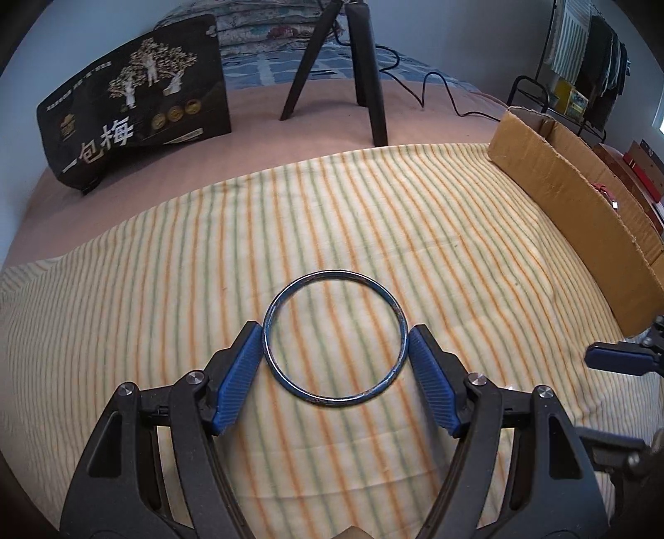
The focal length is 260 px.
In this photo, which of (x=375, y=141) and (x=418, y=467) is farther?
(x=375, y=141)

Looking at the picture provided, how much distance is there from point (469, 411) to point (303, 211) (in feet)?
0.463

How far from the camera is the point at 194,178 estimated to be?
18.9 cm

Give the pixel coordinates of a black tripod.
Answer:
(356, 63)

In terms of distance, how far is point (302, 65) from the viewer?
0.697 feet

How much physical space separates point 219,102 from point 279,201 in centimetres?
15.3

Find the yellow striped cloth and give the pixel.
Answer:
[373,231]

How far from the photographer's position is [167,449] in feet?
0.251

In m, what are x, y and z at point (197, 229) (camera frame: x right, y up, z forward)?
(-0.089, 0.021, 0.151)

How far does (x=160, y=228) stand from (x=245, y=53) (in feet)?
2.999

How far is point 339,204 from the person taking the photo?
0.167 m

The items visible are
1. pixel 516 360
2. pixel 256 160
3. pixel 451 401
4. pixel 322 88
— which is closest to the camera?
pixel 451 401

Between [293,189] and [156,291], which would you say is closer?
[156,291]

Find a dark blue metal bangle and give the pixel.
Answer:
[334,336]

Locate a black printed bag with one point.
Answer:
(136, 103)

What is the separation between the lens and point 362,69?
0.615 ft

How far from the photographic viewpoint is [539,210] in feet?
0.589

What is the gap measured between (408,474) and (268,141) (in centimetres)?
27.4

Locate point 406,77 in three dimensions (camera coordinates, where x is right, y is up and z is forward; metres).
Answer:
(0.167, 0.416, 0.451)

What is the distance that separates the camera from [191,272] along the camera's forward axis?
133 millimetres

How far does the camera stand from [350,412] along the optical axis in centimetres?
9.6
